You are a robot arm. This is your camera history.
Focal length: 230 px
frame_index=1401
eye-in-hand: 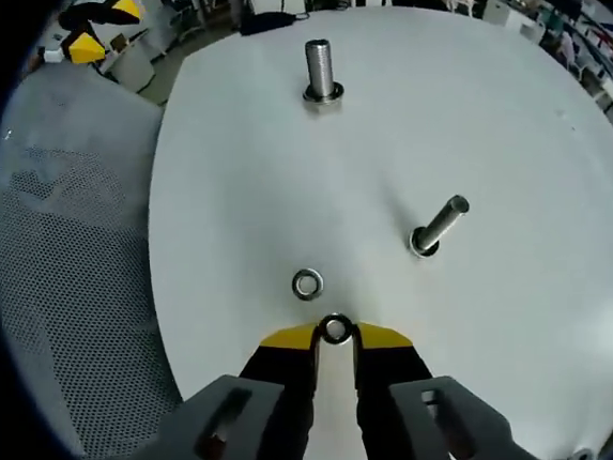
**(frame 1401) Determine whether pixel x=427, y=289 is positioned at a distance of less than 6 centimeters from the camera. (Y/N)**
N

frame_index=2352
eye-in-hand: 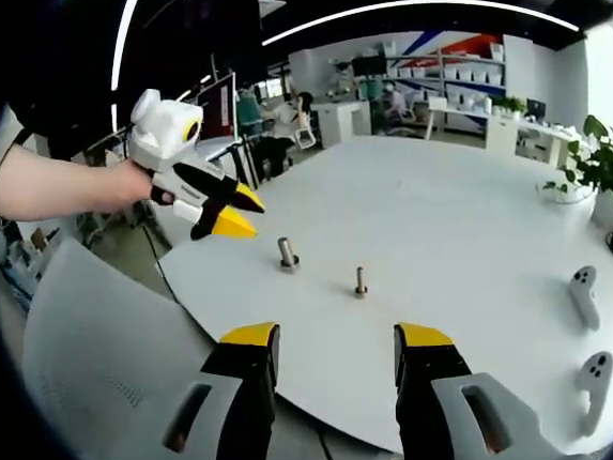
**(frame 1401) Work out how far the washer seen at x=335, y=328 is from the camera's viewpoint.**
12.0 centimeters

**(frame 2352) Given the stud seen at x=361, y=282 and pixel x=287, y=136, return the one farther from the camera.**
pixel x=287, y=136

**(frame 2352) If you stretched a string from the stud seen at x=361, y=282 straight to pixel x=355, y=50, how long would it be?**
600.6 centimeters

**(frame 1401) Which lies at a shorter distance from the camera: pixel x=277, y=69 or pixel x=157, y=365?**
pixel x=157, y=365

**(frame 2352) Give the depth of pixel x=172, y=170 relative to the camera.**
21.2 centimeters

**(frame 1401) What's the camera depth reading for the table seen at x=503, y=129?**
14.9 centimeters

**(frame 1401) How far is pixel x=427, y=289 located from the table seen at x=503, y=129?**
19.0 centimeters

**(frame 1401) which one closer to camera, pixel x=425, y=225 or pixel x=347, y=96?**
pixel x=425, y=225

